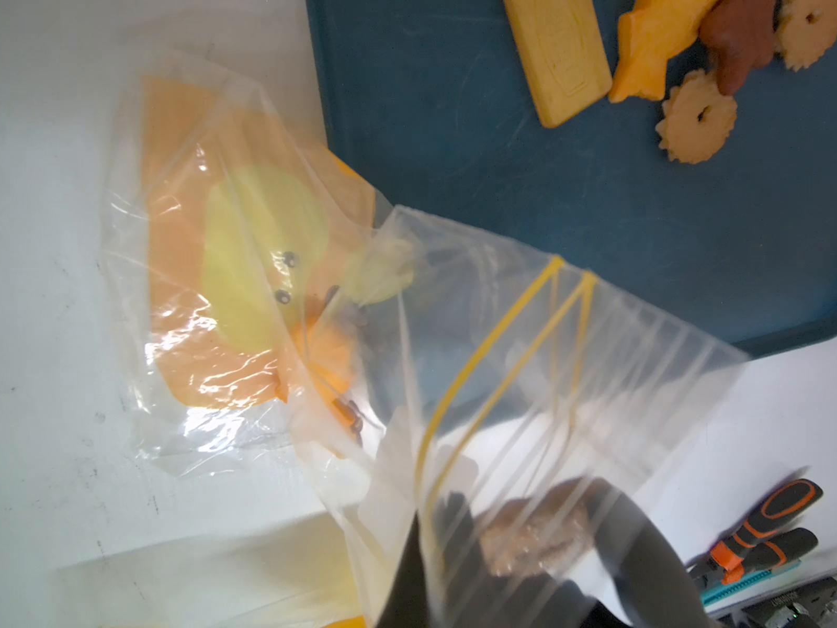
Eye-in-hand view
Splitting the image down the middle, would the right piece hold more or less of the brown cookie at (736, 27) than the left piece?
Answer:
more
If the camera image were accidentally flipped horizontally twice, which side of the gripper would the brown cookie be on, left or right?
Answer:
right
